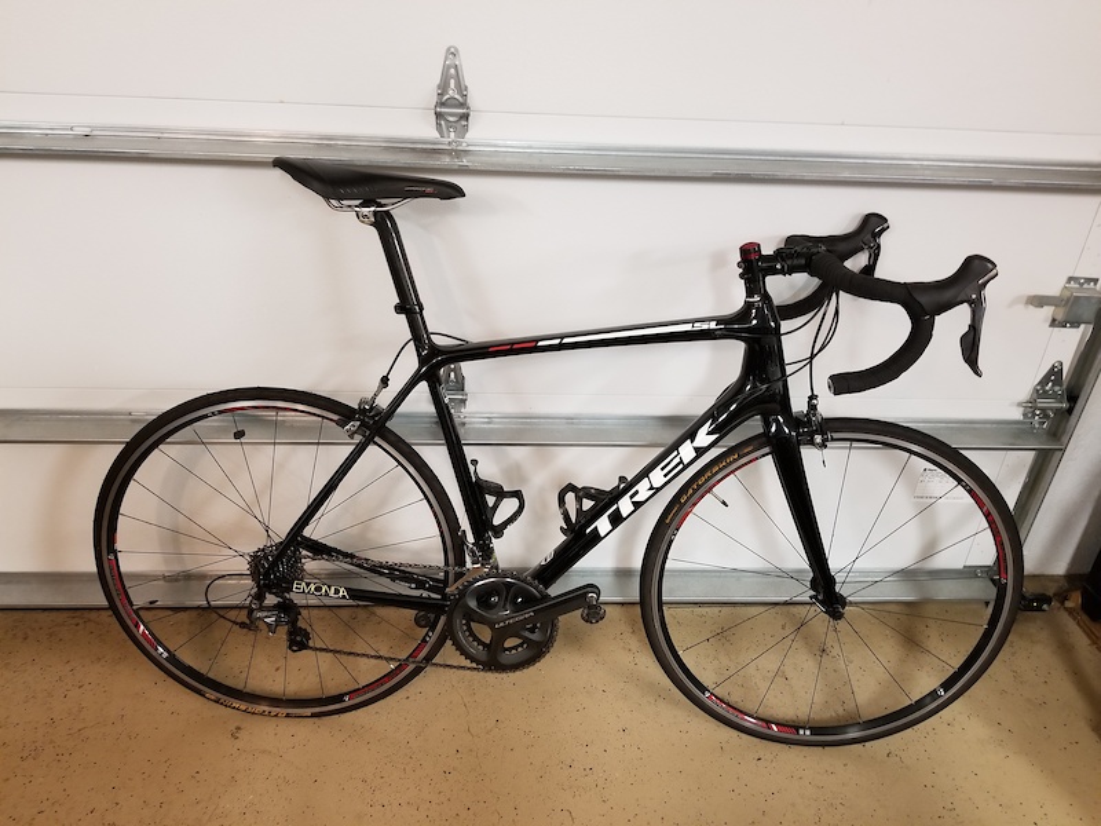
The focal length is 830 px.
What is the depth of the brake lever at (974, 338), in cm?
111.7
